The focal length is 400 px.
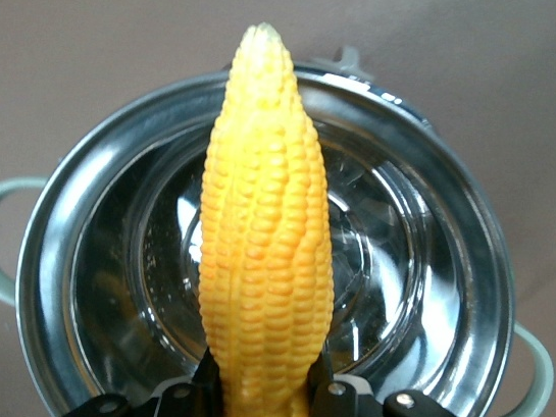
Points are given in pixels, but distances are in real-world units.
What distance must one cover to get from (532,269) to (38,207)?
331mm

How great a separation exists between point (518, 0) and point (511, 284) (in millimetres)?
209

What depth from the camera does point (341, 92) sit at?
16.4cm

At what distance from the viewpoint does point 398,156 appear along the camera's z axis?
0.567 feet

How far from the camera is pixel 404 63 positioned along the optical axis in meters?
0.28

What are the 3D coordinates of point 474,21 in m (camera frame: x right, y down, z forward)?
(0.137, -0.130, 0.268)

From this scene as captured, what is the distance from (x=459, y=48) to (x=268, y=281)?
236mm

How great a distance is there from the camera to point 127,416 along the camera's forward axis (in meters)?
0.11

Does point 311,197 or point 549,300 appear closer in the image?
point 311,197

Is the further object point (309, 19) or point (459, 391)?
point (309, 19)

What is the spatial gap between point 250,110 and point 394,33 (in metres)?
0.19

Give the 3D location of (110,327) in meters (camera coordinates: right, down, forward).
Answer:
(-0.087, 0.062, 0.208)

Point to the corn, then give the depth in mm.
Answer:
(264, 256), 132 mm

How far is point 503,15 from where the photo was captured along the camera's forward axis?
266mm

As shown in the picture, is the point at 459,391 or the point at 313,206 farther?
the point at 459,391

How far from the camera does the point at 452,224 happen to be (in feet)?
0.58

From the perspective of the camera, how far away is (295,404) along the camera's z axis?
14.2 cm

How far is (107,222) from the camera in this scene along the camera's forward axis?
0.19 m
